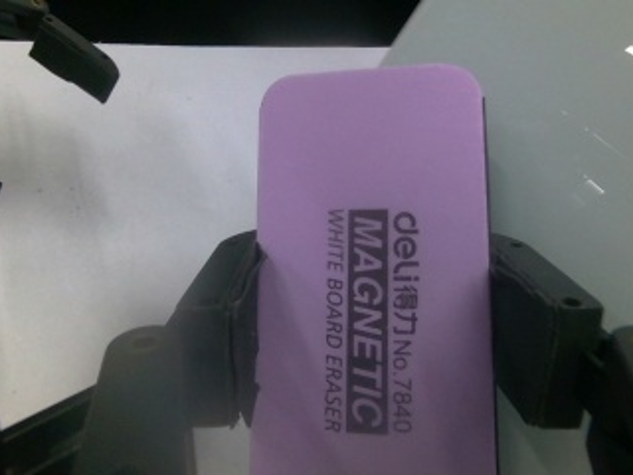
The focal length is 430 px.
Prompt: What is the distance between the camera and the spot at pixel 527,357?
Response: 2.8 inches.

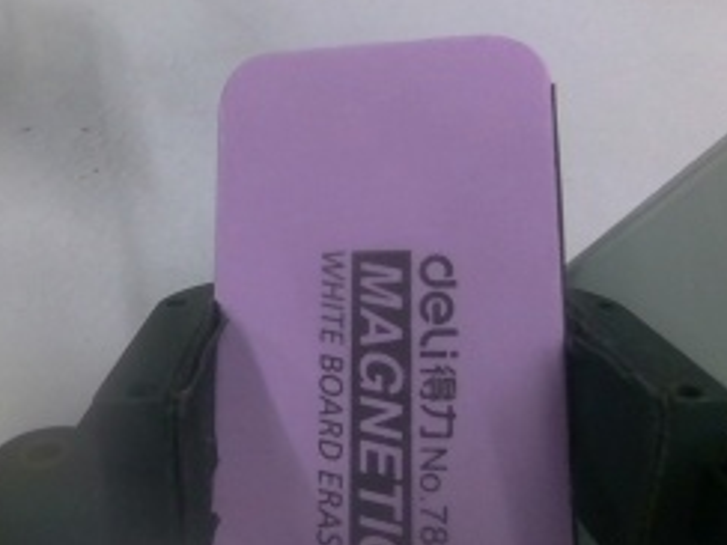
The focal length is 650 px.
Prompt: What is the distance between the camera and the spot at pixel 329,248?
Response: 3.2 inches.

